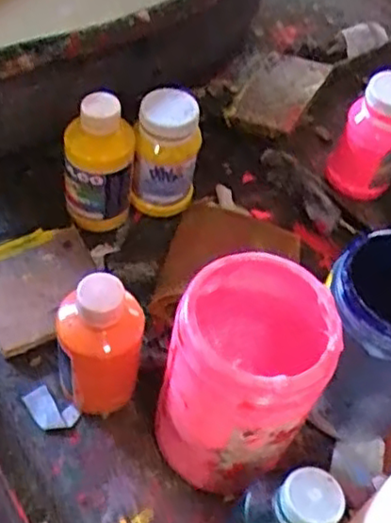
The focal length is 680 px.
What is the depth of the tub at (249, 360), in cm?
45.1
